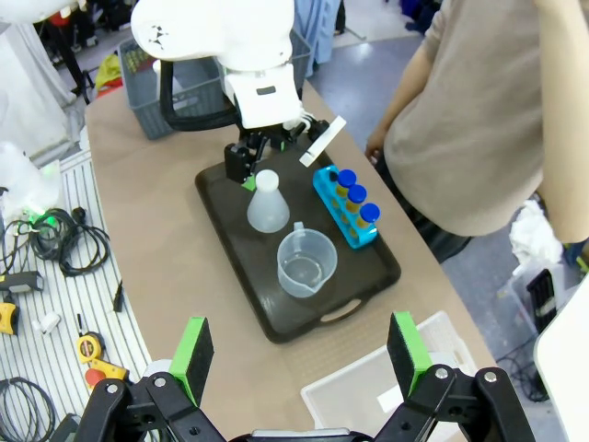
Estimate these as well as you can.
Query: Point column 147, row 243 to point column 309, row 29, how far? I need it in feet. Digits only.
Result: 5.2
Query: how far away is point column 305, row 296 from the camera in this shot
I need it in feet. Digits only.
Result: 1.9
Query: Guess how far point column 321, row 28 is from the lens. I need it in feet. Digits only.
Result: 5.5
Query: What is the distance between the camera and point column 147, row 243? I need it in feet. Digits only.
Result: 2.1
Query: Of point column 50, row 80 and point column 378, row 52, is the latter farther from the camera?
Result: yes
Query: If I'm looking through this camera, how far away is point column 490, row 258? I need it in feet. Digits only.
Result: 5.4
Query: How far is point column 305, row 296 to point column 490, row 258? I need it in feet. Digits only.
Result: 4.9
